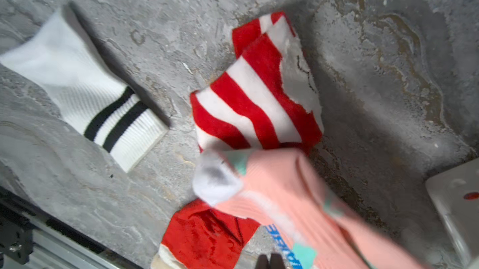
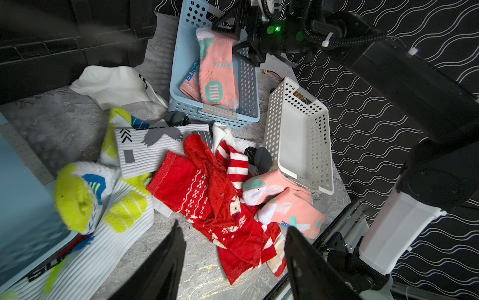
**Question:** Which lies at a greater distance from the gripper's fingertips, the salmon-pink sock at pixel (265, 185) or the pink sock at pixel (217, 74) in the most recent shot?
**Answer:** the pink sock

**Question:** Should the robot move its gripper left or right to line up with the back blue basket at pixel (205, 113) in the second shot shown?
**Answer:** left

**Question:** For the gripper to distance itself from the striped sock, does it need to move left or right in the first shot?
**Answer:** right

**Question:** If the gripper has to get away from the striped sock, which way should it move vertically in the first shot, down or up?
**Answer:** down

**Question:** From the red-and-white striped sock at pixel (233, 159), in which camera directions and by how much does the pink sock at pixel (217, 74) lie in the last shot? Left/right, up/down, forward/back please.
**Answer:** 0.041 metres left, then 0.191 metres up, then 0.046 metres forward

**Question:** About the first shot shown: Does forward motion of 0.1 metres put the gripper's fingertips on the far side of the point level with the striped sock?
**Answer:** no

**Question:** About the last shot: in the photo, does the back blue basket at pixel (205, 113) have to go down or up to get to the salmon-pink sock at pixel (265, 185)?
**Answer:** down

